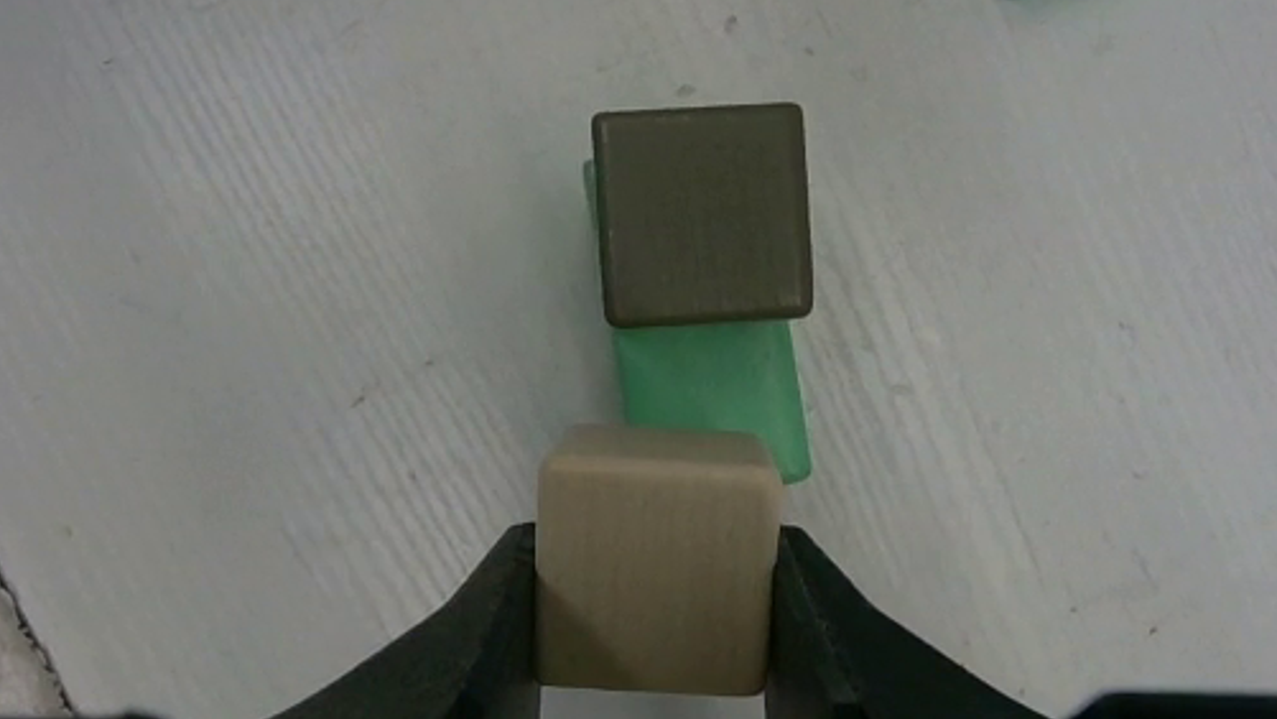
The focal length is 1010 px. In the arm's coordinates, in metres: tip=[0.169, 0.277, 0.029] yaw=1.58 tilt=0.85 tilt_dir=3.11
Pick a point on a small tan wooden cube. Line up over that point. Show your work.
Small tan wooden cube: pixel (658, 521)
Where the gripper would land: (661, 524)
Error right in the image ~ -0.001 m
Error up in the image ~ 0.005 m
Image right, in the arm's axes = (cos(yaw), sin(yaw)) = (cos(1.58), sin(1.58)) = (-0.009, 1.000)
Image up, in the arm's axes = (-sin(yaw), cos(yaw)) = (-1.000, -0.009)
Move = error right * image right + error up * image up = -0.001 * (-0.009, 1.000) + 0.005 * (-1.000, -0.009) = (-0.005, -0.001) m
Target = tip + move = (0.169, 0.277) + (-0.005, -0.001) = (0.164, 0.276) m
Distance to move = sqrt((-0.005)**2 + (-0.001)**2) = 0.005 m
Lined up before the move (within 0.02 m)? 0.005 < 0.02, so yes
